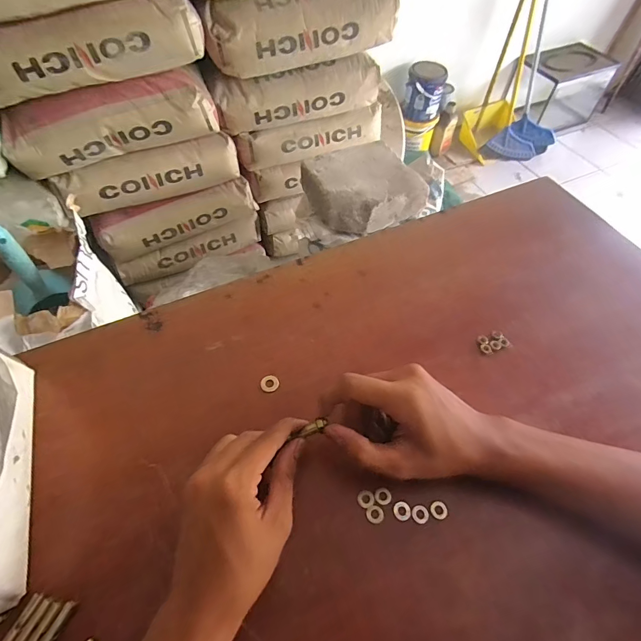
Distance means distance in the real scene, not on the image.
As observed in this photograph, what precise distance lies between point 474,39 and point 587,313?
1820 mm

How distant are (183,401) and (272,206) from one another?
0.845 m

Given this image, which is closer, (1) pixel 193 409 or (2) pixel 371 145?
(1) pixel 193 409

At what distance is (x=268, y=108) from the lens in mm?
872

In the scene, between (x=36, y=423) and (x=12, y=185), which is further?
(x=12, y=185)

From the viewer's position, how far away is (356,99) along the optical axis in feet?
3.014

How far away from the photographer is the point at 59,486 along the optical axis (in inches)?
12.14

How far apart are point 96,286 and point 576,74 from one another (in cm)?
231.8

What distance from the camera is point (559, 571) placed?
27.9cm

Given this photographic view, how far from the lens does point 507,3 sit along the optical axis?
152.1 cm

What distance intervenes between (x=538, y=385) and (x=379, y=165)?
1.875ft

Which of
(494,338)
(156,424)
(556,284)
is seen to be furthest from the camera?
(556,284)

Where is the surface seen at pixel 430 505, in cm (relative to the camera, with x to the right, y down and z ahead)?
(8.8, 14.8, 30.2)

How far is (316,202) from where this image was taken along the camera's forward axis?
2.542ft

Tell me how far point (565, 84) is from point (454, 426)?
2387 mm

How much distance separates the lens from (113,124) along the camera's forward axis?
0.739 metres

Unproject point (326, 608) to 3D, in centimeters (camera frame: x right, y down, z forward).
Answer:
(0.4, 20.2, 26.4)

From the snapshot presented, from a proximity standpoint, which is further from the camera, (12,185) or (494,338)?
(12,185)

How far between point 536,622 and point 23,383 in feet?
1.463

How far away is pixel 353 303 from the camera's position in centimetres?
41.4

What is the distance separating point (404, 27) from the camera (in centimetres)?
187.1

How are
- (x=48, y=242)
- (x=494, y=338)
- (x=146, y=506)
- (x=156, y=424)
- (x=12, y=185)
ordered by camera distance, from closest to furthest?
(x=146, y=506) < (x=156, y=424) < (x=494, y=338) < (x=48, y=242) < (x=12, y=185)

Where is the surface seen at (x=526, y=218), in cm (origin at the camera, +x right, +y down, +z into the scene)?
(27.2, -13.4, 49.6)
